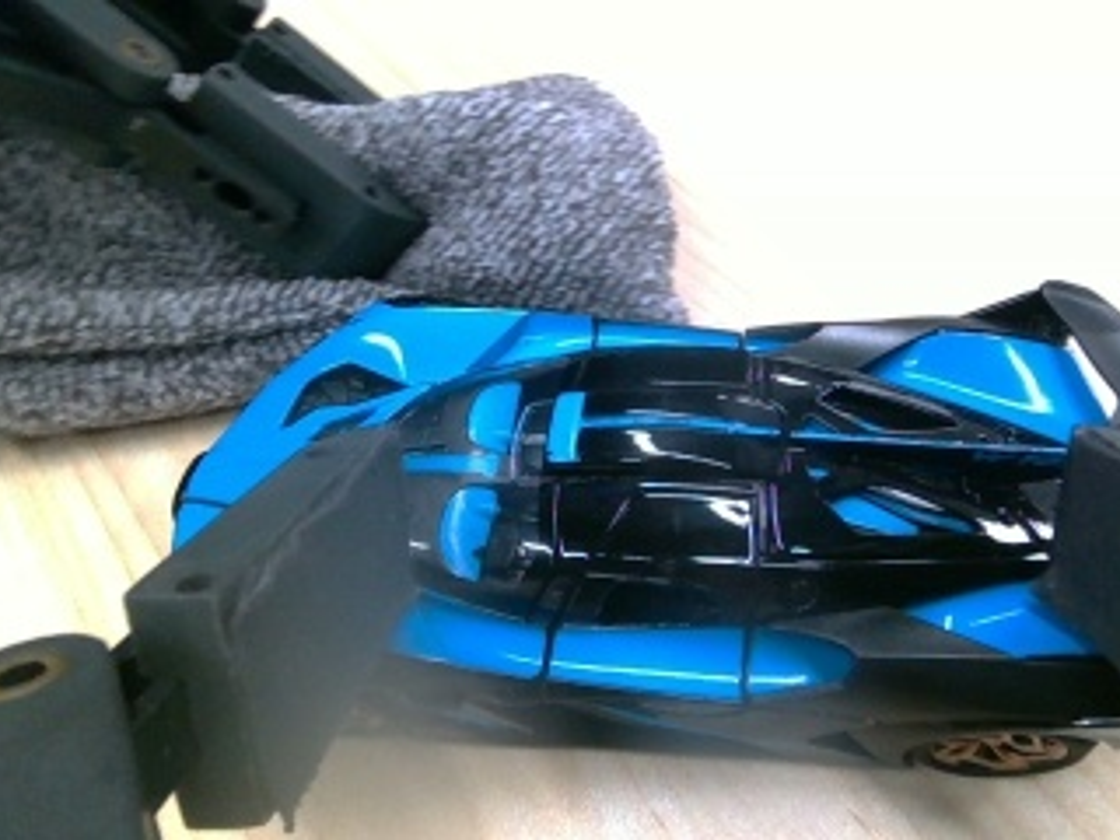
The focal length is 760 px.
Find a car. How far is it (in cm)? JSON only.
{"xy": [736, 516], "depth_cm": 9.5}
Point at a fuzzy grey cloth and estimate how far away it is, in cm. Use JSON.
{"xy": [106, 320], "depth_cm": 12.7}
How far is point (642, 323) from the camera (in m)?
0.13
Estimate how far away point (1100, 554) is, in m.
0.08
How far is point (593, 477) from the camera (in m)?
0.10
